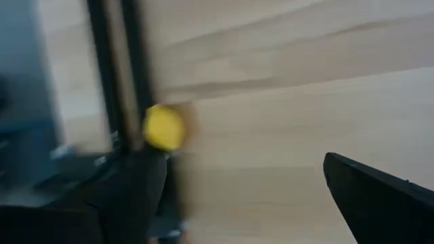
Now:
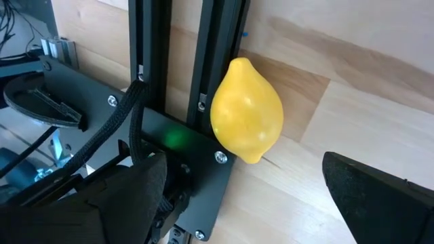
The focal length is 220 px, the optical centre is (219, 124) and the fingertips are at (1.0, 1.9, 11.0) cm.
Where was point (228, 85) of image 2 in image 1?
[147, 118]
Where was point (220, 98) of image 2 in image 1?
[144, 125]
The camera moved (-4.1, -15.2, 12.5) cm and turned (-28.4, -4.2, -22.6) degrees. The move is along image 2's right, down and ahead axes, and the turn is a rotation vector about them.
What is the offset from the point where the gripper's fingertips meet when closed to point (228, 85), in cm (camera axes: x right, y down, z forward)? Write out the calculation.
Match in image 1: (147, 118)
Lens distortion: small
Without the rotation = (147, 118) rotated by (28.4, 4.2, 22.6) degrees = (186, -29)
Shift in y = -29 - 85 = -114 px
Pixels from centre = -29 - 124 = -153 px
Depth = (focal length * move down - pixels from centre * move ahead) / shift = (220 * (-15.2) - (-153) * 12.5) / (-114) = (-3344 - (-1912.5)) / (-114) = -1431.5 / (-114) = 12.6 cm
Right of the camera = (x - centre x) * depth / focal length = (228 - 219) * 12.6 / 220 = 0.5 cm
Down from the camera = (y - centre y) * depth / focal length = (85 - 124) * 12.6 / 220 = -2.2 cm
From the fingertips = (right, down, depth) - fingertips = (0.5, -2.2, 12.6) - (1.0, 1.9, 11.0) = (-0.5, -4.1, 1.6) cm
Between the fingers? no
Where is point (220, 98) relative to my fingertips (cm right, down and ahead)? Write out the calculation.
Match in image 1: (144, 125)
Lens distortion: small
Without the rotation = (144, 125) rotated by (28.4, 4.2, 22.6) degrees = (180, -21)
Shift in y = -21 - 98 = -119 px
Pixels from centre = -21 - 124 = -145 px
Depth = (focal length * move down - pixels from centre * move ahead) / shift = (220 * (-15.2) - (-145) * 12.5) / (-119) = (-3344 - (-1812.5)) / (-119) = -1531.5 / (-119) = 12.9 cm
Right of the camera = (x - centre x) * depth / focal length = (220 - 219) * 12.9 / 220 = 0.1 cm
Down from the camera = (y - centre y) * depth / focal length = (98 - 124) * 12.9 / 220 = -1.5 cm
From the fingertips = (right, down, depth) - fingertips = (0.1, -1.5, 12.9) - (1.0, 1.9, 11.0) = (-0.9, -3.4, 1.9) cm
Between the fingers? no
